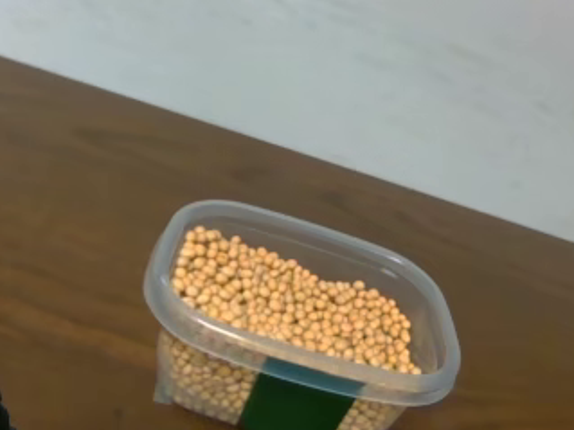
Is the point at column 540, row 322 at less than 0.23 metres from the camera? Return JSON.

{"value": false}

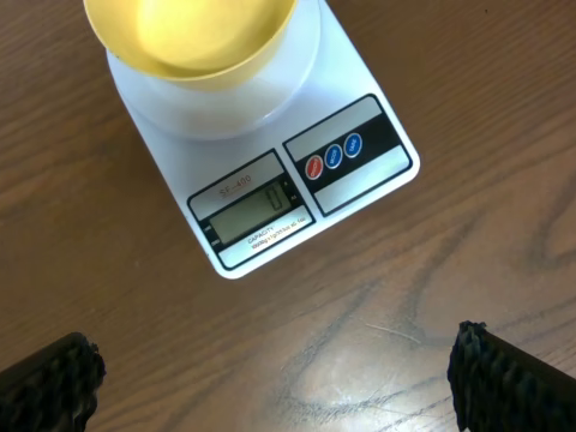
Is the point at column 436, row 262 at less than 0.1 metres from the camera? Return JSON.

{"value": false}

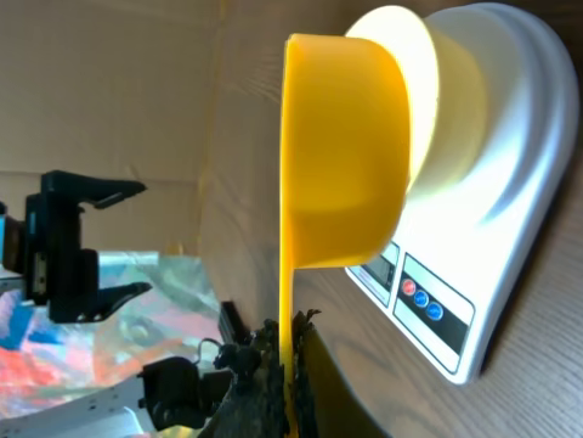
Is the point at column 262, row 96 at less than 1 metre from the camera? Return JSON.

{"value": true}

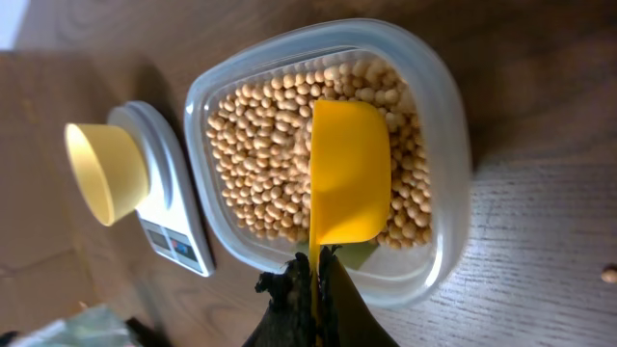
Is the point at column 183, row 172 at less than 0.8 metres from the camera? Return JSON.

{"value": true}

